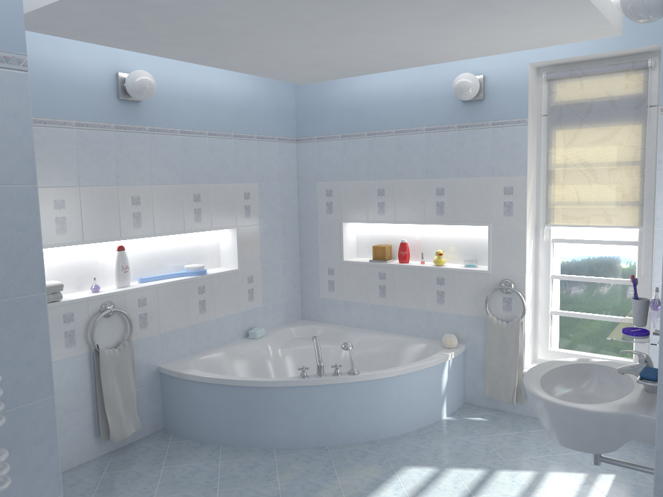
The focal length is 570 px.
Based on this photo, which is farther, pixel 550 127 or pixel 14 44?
pixel 550 127

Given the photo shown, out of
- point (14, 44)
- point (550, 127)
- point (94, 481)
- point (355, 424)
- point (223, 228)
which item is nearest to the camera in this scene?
point (14, 44)

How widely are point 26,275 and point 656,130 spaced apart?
3.52 meters

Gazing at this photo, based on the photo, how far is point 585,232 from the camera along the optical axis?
12.6 feet

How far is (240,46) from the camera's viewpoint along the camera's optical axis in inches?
122

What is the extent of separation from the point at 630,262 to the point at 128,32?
326 cm

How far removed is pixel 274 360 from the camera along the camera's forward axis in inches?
175

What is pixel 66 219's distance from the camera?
131 inches

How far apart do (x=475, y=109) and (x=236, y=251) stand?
2.05 meters

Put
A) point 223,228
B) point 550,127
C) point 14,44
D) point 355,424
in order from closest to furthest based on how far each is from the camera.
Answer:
point 14,44
point 355,424
point 550,127
point 223,228

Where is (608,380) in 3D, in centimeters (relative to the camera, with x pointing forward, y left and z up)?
(246, -119, -57)

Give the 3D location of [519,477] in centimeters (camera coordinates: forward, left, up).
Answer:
(319, -104, -127)

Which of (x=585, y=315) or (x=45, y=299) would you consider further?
(x=585, y=315)

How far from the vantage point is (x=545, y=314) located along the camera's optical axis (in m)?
4.05

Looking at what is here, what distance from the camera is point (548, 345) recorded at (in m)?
4.06

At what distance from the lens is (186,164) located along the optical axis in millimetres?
4005

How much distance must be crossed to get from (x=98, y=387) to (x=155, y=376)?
0.44 meters

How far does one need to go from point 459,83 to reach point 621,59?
3.30 ft

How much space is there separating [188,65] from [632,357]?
3.57 m

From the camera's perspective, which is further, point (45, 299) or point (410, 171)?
point (410, 171)

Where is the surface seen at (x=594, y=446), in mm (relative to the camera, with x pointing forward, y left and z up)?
(2072, -950, -716)

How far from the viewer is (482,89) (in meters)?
3.93

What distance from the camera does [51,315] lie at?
10.7 feet
